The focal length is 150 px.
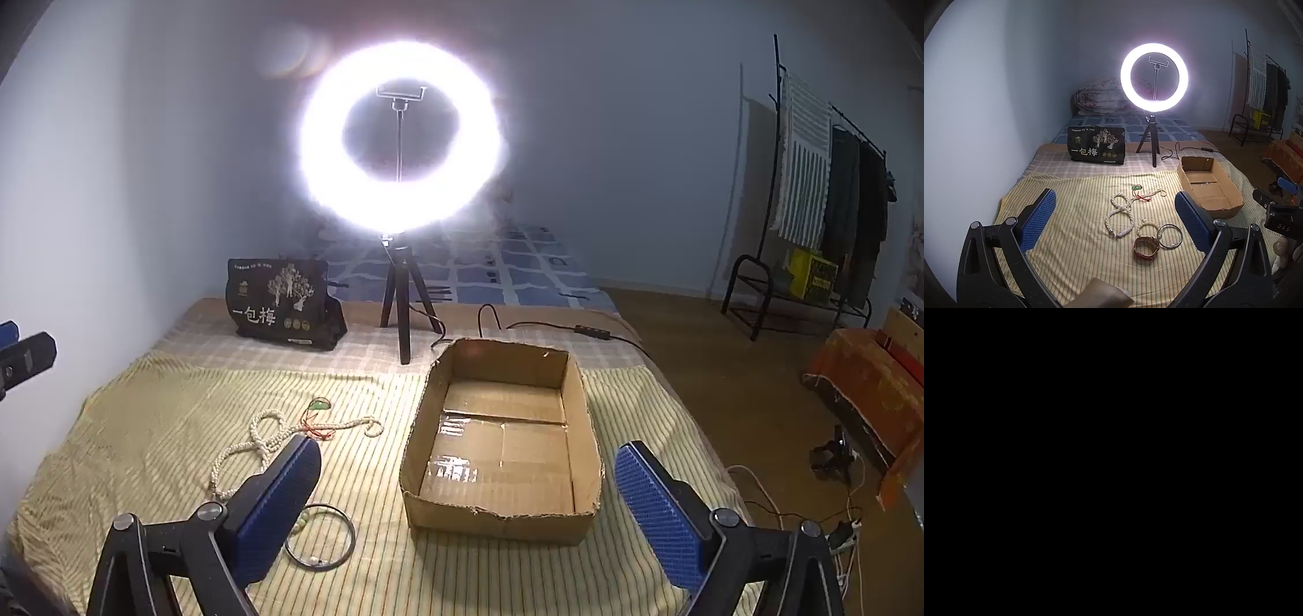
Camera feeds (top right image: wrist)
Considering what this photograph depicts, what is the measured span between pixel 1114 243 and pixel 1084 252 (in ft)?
0.24

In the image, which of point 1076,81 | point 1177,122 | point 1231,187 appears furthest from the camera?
point 1076,81

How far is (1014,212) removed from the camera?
33.7cm

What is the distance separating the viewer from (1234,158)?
46.77 inches

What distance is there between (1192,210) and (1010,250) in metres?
0.10

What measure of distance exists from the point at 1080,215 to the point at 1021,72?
59.0cm

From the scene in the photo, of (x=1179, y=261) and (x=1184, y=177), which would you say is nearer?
(x=1179, y=261)

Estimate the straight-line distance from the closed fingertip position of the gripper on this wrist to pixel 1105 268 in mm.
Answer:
242

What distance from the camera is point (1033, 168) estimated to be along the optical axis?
54.4 cm

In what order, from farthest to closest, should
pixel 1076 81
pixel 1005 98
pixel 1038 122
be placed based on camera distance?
1. pixel 1076 81
2. pixel 1038 122
3. pixel 1005 98

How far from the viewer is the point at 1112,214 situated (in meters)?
0.37

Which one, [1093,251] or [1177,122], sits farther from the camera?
[1177,122]

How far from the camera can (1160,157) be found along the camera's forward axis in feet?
2.07

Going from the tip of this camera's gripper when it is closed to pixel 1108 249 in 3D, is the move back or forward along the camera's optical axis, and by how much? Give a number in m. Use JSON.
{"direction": "forward", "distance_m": 0.148}

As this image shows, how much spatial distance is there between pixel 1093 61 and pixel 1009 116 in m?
1.37

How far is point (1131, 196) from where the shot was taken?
1.413 ft

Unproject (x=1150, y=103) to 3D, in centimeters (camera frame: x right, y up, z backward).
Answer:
(13.3, 16.7, -50.6)

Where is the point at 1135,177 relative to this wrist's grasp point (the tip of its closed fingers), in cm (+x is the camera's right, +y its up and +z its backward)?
(7.6, -6.4, -37.6)

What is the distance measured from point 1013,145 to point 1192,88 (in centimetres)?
201.0

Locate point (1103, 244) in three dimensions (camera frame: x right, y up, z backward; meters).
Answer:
(-0.024, -0.222, -0.290)

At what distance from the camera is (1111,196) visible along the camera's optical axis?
43.3 centimetres

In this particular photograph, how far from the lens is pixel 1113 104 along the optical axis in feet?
4.08

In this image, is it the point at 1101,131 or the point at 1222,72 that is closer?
the point at 1101,131

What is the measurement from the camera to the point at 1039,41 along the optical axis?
0.54 metres

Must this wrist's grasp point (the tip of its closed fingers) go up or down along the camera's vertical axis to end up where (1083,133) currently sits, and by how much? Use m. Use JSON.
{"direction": "up", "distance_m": 0.099}

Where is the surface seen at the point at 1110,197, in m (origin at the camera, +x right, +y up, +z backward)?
(-0.011, -0.145, -0.429)

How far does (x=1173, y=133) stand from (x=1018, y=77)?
36.25 inches
